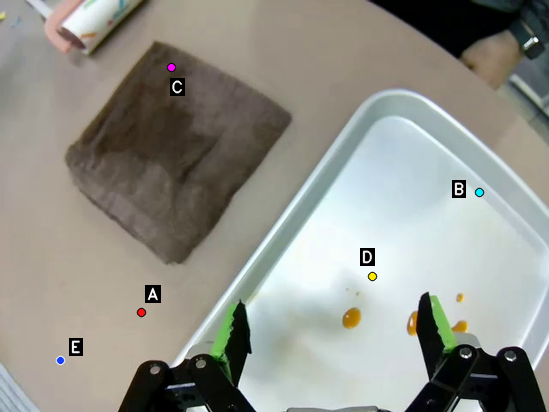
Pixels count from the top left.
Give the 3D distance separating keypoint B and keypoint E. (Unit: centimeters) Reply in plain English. My estimate is 43.4 cm.
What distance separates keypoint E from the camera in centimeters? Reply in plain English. Its depth is about 23.3 cm.
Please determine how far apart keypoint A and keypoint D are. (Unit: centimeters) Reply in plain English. Estimated: 19.4 cm.
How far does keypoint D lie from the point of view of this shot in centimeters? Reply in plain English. Roughly 24.1 cm.
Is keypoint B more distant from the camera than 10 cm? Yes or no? yes
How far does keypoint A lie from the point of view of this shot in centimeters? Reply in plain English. The camera is 24.0 cm from keypoint A.
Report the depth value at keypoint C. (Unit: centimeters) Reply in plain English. Somewhere near 26.8 cm.
